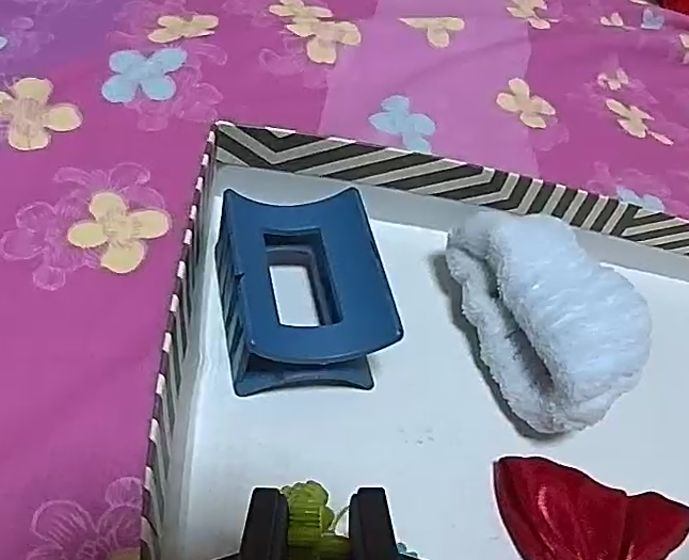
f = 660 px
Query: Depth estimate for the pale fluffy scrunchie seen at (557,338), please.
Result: The pale fluffy scrunchie seen at (557,338) sits about 201 millimetres away.
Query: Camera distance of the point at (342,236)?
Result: 216 millimetres from the camera.
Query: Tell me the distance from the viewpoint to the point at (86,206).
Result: About 236 millimetres from the camera.
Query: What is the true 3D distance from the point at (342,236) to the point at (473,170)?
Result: ~65 millimetres
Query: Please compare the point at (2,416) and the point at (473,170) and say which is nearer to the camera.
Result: The point at (2,416) sits closer.
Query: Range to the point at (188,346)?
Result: I'd say 187 millimetres.
